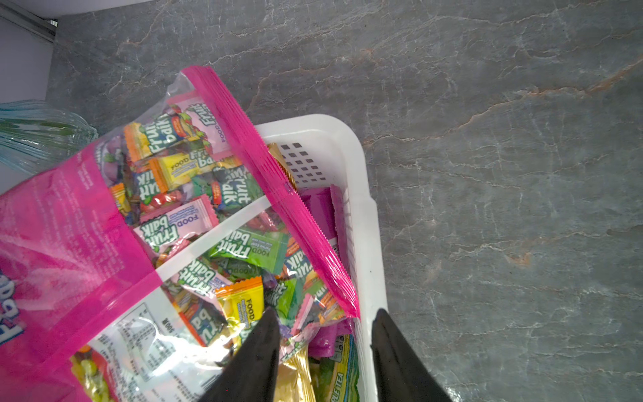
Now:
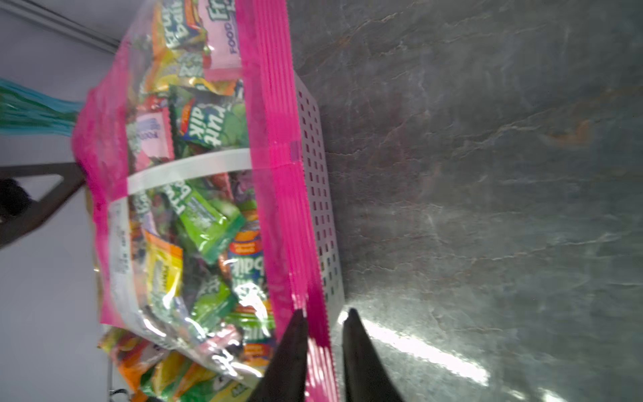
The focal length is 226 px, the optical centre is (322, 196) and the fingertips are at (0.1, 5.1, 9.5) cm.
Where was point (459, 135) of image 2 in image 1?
[455, 243]
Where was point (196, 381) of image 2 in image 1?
out of view
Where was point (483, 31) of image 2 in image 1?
[474, 176]
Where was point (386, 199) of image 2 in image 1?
[398, 281]
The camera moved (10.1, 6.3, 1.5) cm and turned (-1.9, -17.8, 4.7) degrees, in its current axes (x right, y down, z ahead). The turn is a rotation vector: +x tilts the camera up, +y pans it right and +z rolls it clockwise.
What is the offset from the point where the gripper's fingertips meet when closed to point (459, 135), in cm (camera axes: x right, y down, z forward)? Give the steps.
Match in image 1: (455, 243)
Lens distortion: small
Corrected for the turn = (455, 243) rotated by (1.9, 17.8, -4.7) degrees = (579, 230)
Disparity in x = 579 - 459 = 120 px
Pixels from centre = 579 - 322 = 257 px
Depth = (focal length * move right - pixels from centre * move ahead) / disparity = (226 * 10.1 - 257 * 1.5) / 120 = (2282.6 - 385.5) / 120 = 1897.1 / 120 = 15.8 cm
Right of the camera ≈ 9.7 cm
Down from the camera ≈ -4.0 cm
Offset = (right, down, depth) - fingertips = (9.7, -4.0, 15.8) - (0.1, 5.1, 9.5) = (9.6, -9.1, 6.3) cm
Between the fingers? no
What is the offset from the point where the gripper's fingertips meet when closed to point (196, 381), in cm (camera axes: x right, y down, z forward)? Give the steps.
Match in image 1: out of view, so can't triangulate
Depth ≈ 16.1 cm
Right of the camera ≈ -9.0 cm
Down from the camera ≈ 12.4 cm
Offset = (right, down, depth) - fingertips = (-9.0, 12.4, 16.1) - (0.1, 5.1, 9.5) = (-9.1, 7.3, 6.6) cm
Between the fingers? no
